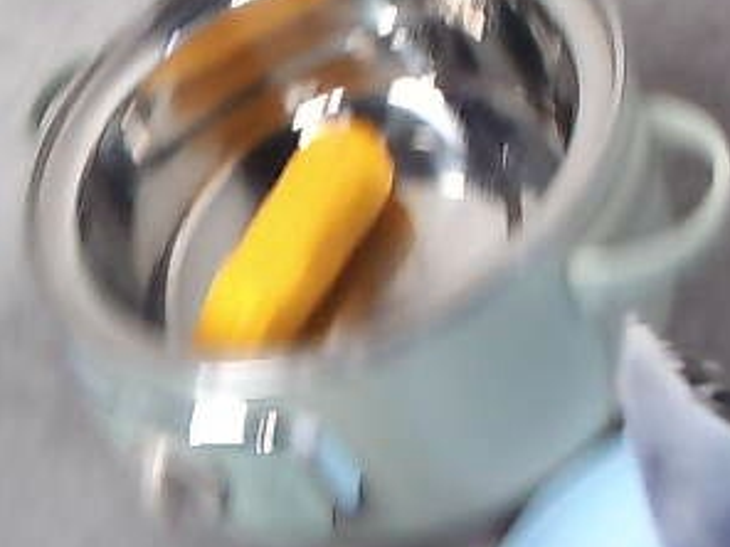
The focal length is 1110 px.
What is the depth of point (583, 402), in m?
0.387
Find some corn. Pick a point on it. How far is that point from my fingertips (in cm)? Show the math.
Where the fingertips would meet: pixel (250, 373), depth ≈ 13.4 cm
Corn: pixel (294, 232), depth ≈ 45.1 cm
Forward = object depth - fingertip depth = 45.1 - 13.4 = 31.7 cm
Right of the fingertips ≈ 1.8 cm
Down from the fingertips ≈ 0.4 cm
Distance = √(forward² + right² + down²) = √(31.7² + 1.8² + 0.4²) = 31.8 cm
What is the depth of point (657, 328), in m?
0.404
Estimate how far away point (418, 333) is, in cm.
33.9
